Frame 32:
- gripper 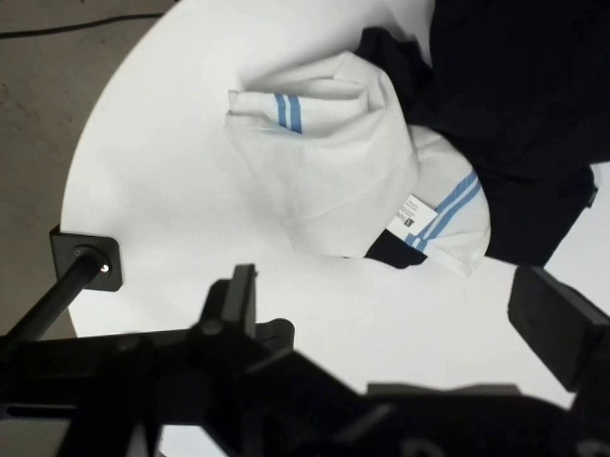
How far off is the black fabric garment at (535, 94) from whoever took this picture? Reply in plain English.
About 0.396 meters from the camera.
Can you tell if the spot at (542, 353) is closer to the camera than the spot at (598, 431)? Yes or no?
no
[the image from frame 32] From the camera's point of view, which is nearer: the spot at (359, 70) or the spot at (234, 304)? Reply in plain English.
Pretty sure it's the spot at (234, 304).
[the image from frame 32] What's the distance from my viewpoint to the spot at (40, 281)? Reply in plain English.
About 1.589 meters.
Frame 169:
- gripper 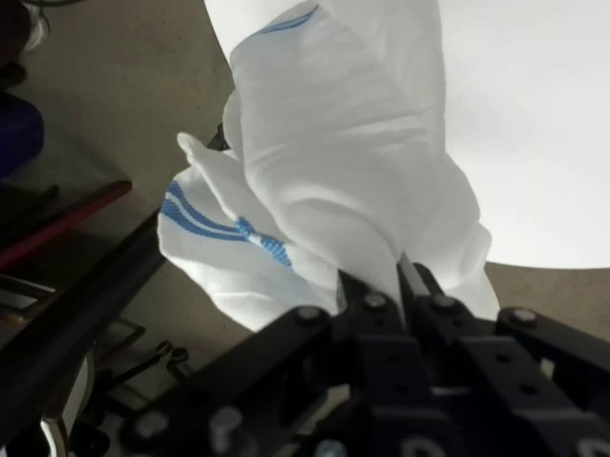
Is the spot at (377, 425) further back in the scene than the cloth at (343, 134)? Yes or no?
no
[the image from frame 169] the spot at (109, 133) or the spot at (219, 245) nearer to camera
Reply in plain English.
Pretty sure it's the spot at (219, 245).
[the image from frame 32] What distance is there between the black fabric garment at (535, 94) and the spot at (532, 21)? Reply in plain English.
0.058 meters
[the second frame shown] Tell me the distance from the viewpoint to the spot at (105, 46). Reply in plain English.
Close to 1.487 meters.
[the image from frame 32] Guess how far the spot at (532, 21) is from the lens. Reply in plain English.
It's about 0.386 meters away.
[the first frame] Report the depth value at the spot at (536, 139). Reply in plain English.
Around 0.419 meters.
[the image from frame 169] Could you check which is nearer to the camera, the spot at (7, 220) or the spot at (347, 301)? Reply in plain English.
The spot at (347, 301), by the look of it.
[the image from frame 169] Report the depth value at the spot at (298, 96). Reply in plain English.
About 0.170 meters.
